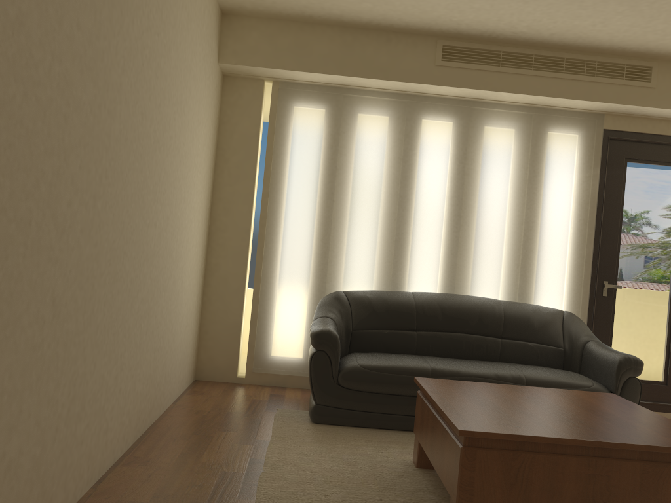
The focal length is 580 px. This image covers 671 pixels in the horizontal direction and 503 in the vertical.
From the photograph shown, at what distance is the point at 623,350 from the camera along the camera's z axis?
5.11 meters

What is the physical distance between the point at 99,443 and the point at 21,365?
97 cm

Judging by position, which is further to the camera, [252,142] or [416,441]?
[252,142]

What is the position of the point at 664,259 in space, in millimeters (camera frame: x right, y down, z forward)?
(2903, 72, 5134)

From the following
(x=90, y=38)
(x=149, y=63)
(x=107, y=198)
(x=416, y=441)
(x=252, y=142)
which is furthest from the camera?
(x=252, y=142)

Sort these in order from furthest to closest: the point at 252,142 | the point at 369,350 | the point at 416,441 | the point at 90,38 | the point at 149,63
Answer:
the point at 252,142 → the point at 369,350 → the point at 416,441 → the point at 149,63 → the point at 90,38

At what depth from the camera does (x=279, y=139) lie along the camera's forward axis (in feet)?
16.2

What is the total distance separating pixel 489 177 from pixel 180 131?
8.76 feet

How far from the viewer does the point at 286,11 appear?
4.50 m

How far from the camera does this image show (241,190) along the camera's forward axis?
195 inches

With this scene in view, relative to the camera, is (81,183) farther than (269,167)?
No

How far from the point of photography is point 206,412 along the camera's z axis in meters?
3.98

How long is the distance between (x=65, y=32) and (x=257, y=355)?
133 inches

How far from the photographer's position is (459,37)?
185 inches

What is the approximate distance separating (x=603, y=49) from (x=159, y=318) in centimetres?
398

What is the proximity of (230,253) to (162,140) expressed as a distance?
1.79 m

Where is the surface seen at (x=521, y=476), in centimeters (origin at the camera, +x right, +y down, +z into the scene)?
(76, 92, 238)

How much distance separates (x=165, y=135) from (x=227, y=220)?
1667 millimetres

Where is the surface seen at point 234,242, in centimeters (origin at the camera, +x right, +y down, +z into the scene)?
(-85, -8, 494)

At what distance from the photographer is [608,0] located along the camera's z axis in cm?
387

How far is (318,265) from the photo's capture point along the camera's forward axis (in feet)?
16.2

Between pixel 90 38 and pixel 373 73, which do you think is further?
pixel 373 73

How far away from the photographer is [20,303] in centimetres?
183
